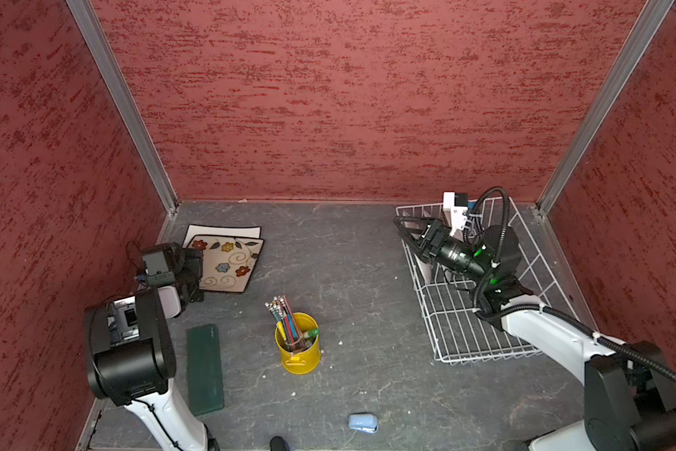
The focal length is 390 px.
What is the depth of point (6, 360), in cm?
65.1
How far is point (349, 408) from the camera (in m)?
0.85
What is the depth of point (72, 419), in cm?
81.2
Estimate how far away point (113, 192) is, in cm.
96.7
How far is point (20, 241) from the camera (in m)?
0.68
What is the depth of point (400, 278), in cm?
106.9
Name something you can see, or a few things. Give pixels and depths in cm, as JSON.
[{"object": "yellow pencil cup", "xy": [300, 350], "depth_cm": 81.1}, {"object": "green rectangular block", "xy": [203, 355], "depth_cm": 90.5}, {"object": "coloured pencils bundle", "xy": [287, 325], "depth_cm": 81.9}]
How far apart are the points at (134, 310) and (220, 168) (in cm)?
70.6
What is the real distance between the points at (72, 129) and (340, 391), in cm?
80.0
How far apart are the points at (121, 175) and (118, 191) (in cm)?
4.9
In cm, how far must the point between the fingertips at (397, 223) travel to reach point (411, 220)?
5.8
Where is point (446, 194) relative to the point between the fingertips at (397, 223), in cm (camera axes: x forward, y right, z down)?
-2.1, 9.4, -5.6
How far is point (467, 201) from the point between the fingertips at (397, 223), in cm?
14.1
